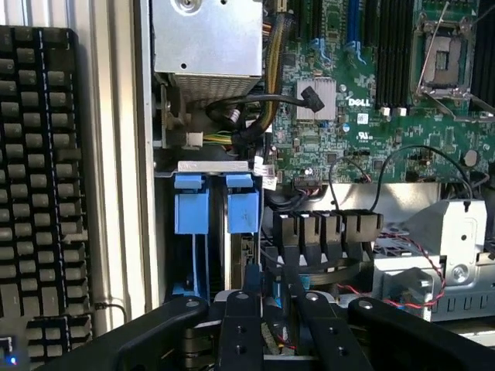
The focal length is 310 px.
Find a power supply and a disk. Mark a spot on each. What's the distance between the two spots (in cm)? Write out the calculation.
Power supply: pixel (207, 35), depth ~ 17.3 cm
Disk: pixel (242, 210), depth ~ 19.9 cm
Difference in the image plane ~ 10.4 cm
Depth difference = 19.9 - 17.3 = 2.6 cm
Total distance = sqrt(difference in the image plane**2 + depth difference**2) = sqrt(10.4**2 + 2.6**2) = 10.7 cm
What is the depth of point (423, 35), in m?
0.345
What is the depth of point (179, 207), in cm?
19.3
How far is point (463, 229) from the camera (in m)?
0.294
